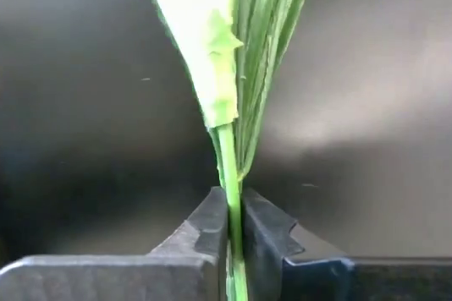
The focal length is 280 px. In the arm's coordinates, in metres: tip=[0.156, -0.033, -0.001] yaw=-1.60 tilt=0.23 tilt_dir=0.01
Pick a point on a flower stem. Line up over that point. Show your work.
Flower stem: pixel (227, 166)
Spot straight below the gripper: (231, 191)
Error right in the picture ≈ -0.004 m
Error up in the picture ≈ 0.018 m
Picture right, in the arm's axes = (cos(yaw), sin(yaw)) = (cos(-1.60), sin(-1.60)) = (-0.029, -1.000)
Picture up, in the arm's axes = (-sin(yaw), cos(yaw)) = (1.000, -0.029)
Move = error right · picture right + error up · picture up = -0.004 · (-0.029, -1.000) + 0.018 · (1.000, -0.029) = (0.018, 0.003) m
New position = tip + move = (0.156, -0.033) + (0.018, 0.003) = (0.174, -0.030) m
Distance to move = √(0.018² + 0.003²) = 0.018 m
Lined up before the move (within 0.02 m)? 0.018 < 0.02, so yes
